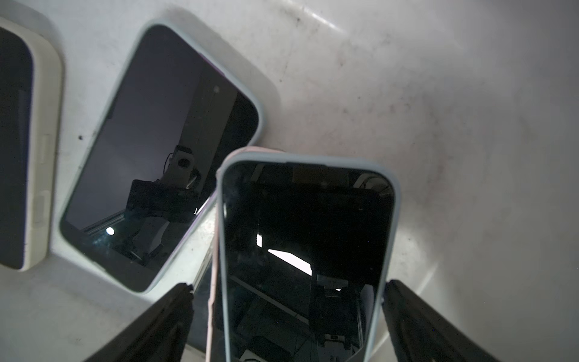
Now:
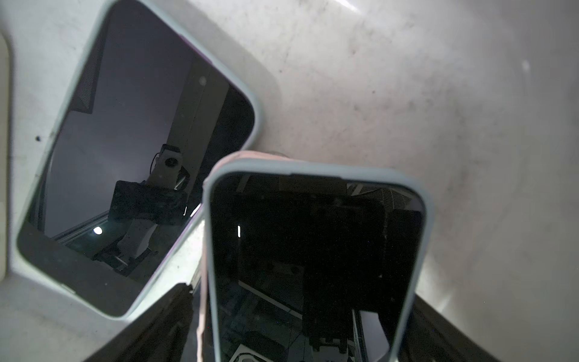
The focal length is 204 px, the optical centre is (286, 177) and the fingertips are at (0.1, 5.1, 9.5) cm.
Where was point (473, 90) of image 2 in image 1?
[444, 95]
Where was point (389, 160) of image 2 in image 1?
[375, 156]
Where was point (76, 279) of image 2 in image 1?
[106, 257]
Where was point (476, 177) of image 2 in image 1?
[450, 171]
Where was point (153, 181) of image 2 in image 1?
[166, 180]
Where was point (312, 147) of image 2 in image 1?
[307, 144]
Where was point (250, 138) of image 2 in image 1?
[254, 136]
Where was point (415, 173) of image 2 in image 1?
[397, 167]
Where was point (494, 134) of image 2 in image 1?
[464, 133]
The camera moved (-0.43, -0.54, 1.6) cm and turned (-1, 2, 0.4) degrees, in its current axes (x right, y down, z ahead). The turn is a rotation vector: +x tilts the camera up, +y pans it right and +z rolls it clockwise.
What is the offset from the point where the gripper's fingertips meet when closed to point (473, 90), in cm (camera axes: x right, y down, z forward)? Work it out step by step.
Same point in image 1: (444, 95)
Lens distortion: small
Corrected for the turn = (444, 95) rotated by (1, -2, -0.4) degrees = (433, 92)
Shift in x = 433 - 473 = -40 px
Pixels from centre = 433 - 286 = 147 px
Depth = (focal length * move right - pixels from centre * move ahead) / shift = (204 * (-0.43) - 147 * 1.6) / (-40) = (-87.72 - 235.2) / (-40) = -322.92 / (-40) = 8.1 cm
Right of the camera: about 7.5 cm
Down from the camera: about -3.2 cm
Offset = (right, down, depth) - fingertips = (7.5, -3.2, 8.1) - (0.1, 5.1, 9.5) = (7.4, -8.3, -1.4) cm
Is that point where the fingertips would close? no
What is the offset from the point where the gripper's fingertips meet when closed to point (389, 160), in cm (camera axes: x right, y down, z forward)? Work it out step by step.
Same point in image 1: (375, 156)
Lens distortion: small
Corrected for the turn = (375, 156) rotated by (1, -2, -0.4) degrees = (367, 152)
Shift in x = 367 - 389 = -22 px
Pixels from centre = 367 - 286 = 81 px
Depth = (focal length * move right - pixels from centre * move ahead) / shift = (204 * (-0.43) - 81 * 1.6) / (-22) = (-87.72 - 129.6) / (-22) = -217.32 / (-22) = 9.9 cm
Right of the camera: about 5.1 cm
Down from the camera: about -0.7 cm
Offset = (right, down, depth) - fingertips = (5.1, -0.7, 9.9) - (0.1, 5.1, 9.5) = (5.0, -5.8, 0.4) cm
Is that point where the fingertips would close? no
